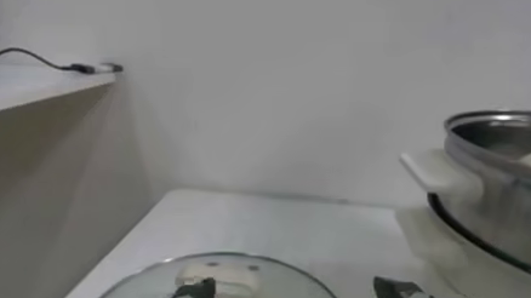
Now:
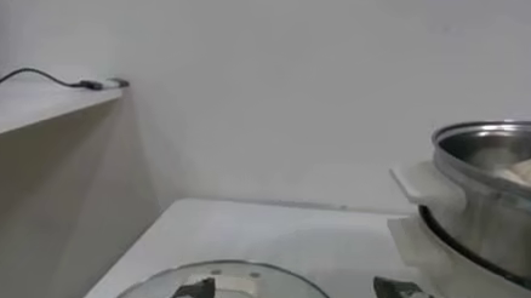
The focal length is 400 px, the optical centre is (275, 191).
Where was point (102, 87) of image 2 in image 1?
[94, 71]
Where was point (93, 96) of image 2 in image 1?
[85, 80]
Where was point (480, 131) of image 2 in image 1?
[493, 121]
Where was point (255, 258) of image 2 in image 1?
[254, 251]
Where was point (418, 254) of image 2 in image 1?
[429, 246]
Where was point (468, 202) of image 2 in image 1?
[485, 190]
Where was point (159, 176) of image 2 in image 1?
[153, 165]
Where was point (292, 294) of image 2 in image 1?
[292, 288]
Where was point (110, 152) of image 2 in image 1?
[103, 139]
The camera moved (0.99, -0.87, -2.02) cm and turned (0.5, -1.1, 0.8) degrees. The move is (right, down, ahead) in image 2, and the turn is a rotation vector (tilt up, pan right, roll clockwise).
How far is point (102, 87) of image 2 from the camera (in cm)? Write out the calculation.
In image 1: (94, 71)
Lens distortion: small
Without the rotation = (94, 71) rotated by (-0.5, 1.1, -0.8) degrees = (102, 78)
Shift in y = 78 − 87 = -9 px, too small to triangulate
Depth ≈ 66.0 cm
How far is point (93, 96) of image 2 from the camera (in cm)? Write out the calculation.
In image 1: (85, 80)
Lens distortion: small
Without the rotation = (85, 80) rotated by (-0.5, 1.1, -0.8) degrees = (93, 87)
Shift in y = 87 − 96 = -9 px, too small to triangulate
Depth ≈ 62.6 cm
